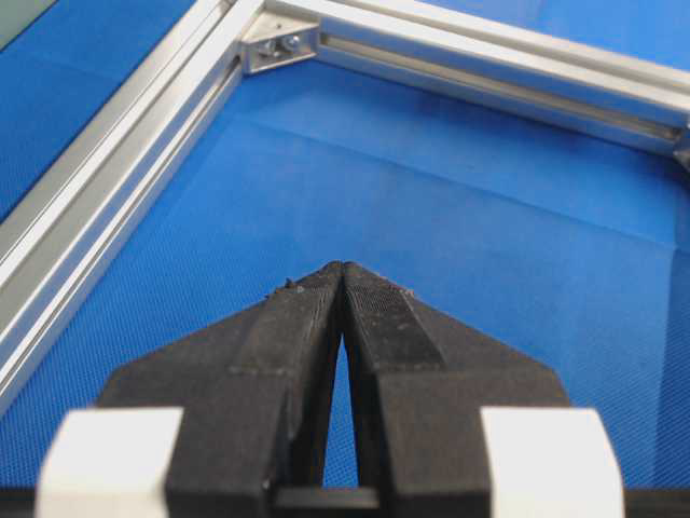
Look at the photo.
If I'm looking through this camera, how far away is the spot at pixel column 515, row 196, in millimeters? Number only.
303
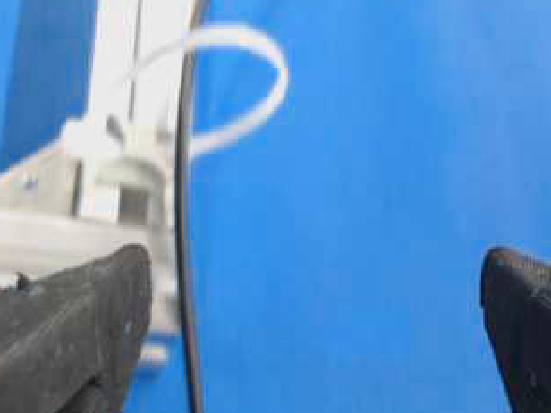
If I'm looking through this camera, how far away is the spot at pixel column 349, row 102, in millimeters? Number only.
384
